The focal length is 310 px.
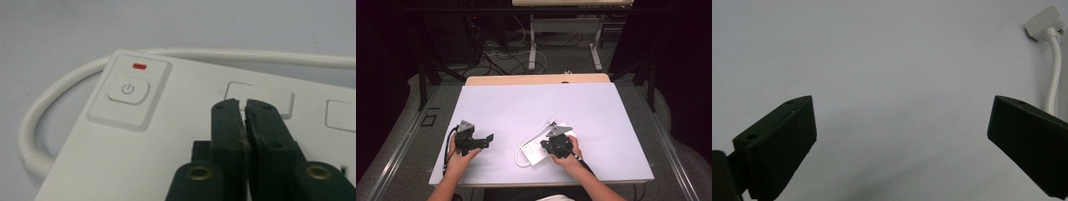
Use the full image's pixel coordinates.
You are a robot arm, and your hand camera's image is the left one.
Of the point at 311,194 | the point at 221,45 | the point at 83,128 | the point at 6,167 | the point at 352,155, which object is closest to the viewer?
the point at 311,194

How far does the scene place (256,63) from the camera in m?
0.172

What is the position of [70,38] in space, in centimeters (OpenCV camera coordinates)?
(-6.7, -3.9, 20.5)

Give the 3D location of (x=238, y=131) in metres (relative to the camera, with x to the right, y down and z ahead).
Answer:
(0.016, 0.008, 0.081)

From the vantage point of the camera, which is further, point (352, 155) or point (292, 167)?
point (352, 155)

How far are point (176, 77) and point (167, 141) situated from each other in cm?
3.2

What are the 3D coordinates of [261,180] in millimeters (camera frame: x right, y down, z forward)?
(20, 19, 72)

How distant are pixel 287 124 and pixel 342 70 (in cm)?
6.5

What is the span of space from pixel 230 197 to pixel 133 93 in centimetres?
7.8

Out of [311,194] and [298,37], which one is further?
[298,37]

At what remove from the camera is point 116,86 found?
144 mm

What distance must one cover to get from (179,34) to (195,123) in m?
0.081

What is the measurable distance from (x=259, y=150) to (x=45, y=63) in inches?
6.35

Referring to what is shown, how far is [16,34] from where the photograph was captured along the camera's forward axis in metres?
0.213

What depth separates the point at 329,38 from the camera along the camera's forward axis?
174 mm

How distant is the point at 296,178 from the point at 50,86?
5.91 inches

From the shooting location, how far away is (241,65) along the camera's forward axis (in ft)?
0.570

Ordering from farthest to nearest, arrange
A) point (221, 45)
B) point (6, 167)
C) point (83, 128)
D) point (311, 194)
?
point (221, 45)
point (6, 167)
point (83, 128)
point (311, 194)

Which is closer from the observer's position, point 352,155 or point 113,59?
point 352,155

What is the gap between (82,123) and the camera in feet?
0.456

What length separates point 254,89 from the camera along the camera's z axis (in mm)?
134

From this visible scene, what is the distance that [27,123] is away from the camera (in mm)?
164

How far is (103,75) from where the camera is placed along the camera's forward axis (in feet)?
0.498
